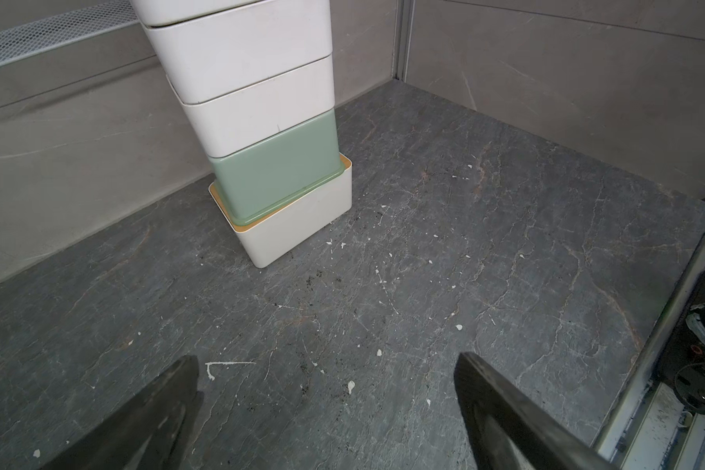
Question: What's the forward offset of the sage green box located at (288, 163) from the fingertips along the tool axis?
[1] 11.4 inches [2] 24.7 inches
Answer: [1]

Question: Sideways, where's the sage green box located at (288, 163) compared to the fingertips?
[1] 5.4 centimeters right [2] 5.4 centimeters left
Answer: [2]

